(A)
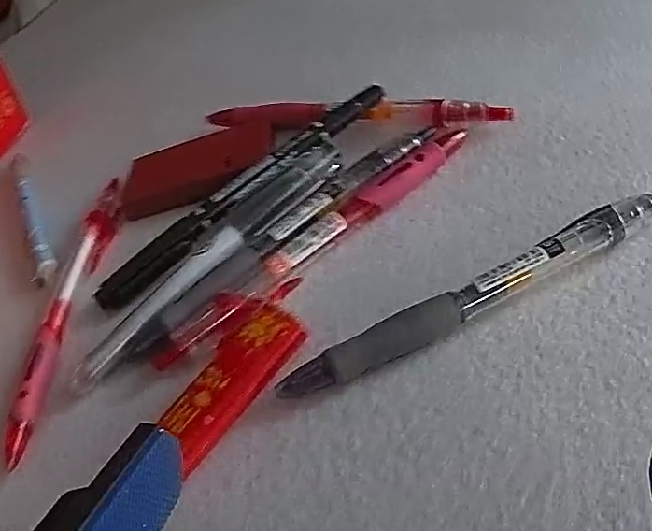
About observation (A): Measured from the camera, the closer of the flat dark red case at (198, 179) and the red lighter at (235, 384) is the red lighter.
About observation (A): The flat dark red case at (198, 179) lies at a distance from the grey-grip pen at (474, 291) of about 12.6 centimetres.
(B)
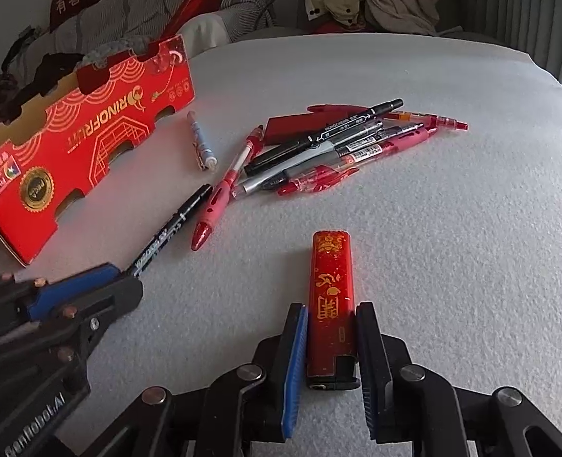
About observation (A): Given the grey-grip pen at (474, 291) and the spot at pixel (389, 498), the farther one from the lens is the grey-grip pen at (474, 291).
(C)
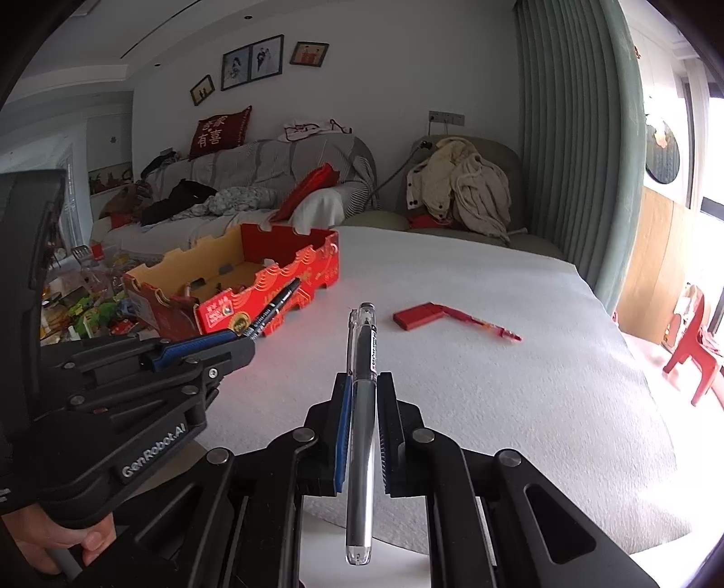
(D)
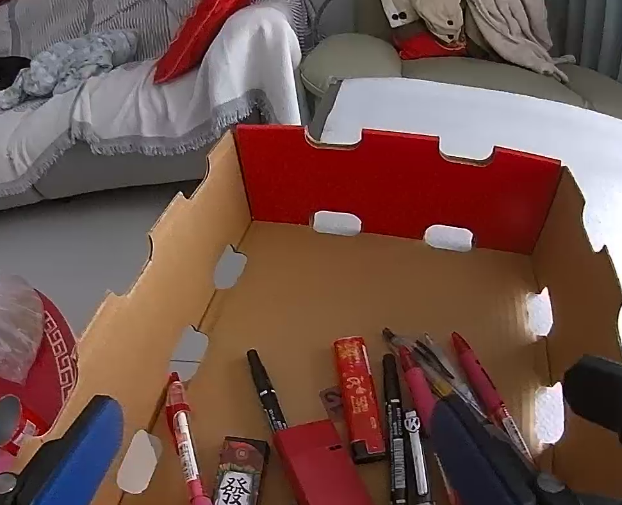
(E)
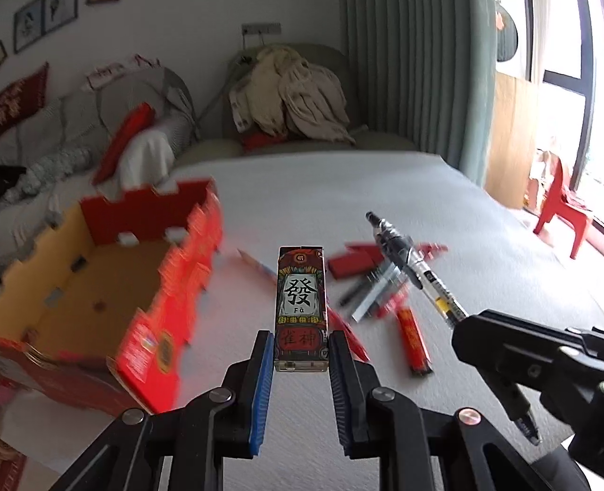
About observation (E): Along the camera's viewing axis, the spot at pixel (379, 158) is 69.9 centimetres out.
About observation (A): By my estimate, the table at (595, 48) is 25.0 centimetres from the camera.
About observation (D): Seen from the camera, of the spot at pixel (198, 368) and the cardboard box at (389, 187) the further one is the cardboard box at (389, 187).
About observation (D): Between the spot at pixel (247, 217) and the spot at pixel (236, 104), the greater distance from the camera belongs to the spot at pixel (236, 104).
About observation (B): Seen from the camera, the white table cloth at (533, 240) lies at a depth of 13.4 centimetres.
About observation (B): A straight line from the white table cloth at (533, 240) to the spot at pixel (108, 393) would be 23.4 centimetres long.
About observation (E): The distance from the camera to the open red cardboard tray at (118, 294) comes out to 30.4 centimetres.
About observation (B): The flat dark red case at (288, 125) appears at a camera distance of 24.8 centimetres.
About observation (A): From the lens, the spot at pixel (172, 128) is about 29.0 centimetres away.
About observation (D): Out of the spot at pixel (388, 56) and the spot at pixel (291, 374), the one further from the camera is the spot at pixel (388, 56).
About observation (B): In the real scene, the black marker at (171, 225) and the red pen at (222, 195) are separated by 3.7 centimetres, point to point.
